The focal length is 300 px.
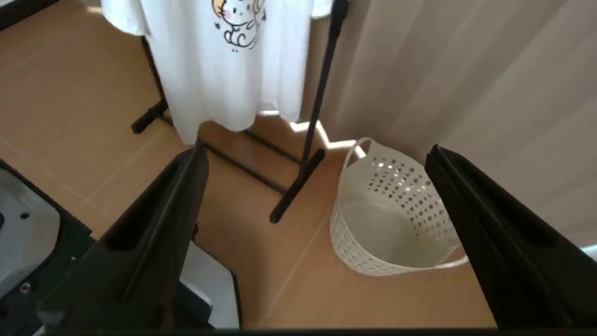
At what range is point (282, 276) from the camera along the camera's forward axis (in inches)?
42.28

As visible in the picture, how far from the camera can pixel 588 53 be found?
0.698 metres

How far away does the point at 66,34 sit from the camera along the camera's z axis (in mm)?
1577

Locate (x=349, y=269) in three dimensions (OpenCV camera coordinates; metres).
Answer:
(0.192, 0.363, 1.107)

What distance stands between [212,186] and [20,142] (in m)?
0.830

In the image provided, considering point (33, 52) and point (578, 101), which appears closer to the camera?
point (578, 101)

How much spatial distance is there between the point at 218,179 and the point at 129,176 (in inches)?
14.33

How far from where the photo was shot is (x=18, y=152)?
1193 mm

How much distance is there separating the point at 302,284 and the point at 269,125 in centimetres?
70.3

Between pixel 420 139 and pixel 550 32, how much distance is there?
1.782 feet

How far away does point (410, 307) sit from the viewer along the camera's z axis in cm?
106.5

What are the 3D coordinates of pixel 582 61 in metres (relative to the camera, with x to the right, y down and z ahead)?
(0.694, -0.269, 0.716)

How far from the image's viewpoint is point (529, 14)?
2.219 feet

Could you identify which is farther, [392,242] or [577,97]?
[392,242]

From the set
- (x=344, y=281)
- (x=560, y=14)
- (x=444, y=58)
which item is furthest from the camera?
(x=344, y=281)

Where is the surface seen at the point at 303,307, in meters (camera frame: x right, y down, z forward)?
(0.022, 0.474, 1.037)

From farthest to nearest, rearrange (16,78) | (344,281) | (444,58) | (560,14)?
(16,78)
(344,281)
(444,58)
(560,14)

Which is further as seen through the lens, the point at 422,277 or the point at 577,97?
the point at 422,277

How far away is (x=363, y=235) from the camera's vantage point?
115.3 cm

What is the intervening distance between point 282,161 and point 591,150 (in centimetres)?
105.1

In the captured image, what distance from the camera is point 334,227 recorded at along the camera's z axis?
42.79 inches

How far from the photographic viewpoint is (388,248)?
3.742 ft

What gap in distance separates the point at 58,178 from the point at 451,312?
1576mm
